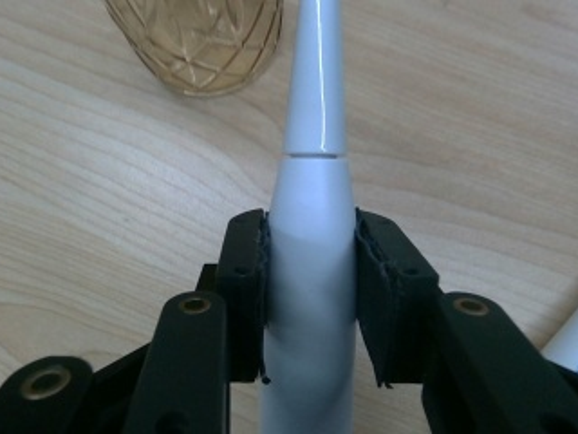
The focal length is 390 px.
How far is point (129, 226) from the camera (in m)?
0.17
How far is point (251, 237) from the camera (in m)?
0.09
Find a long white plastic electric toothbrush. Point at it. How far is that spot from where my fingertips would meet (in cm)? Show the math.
Where the fingertips would meet: at (304, 239), depth ~ 11.2 cm
Long white plastic electric toothbrush: at (307, 393), depth ~ 9.5 cm
Forward = object depth - fingertip depth = 9.5 - 11.2 = -1.7 cm
Right of the fingertips ~ -0.1 cm
Down from the fingertips ~ 3.6 cm
Straight-line distance = sqrt(forward**2 + right**2 + down**2) = sqrt((-1.7)**2 + (-0.1)**2 + 3.6**2) = 4.0 cm
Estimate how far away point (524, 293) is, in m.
0.15
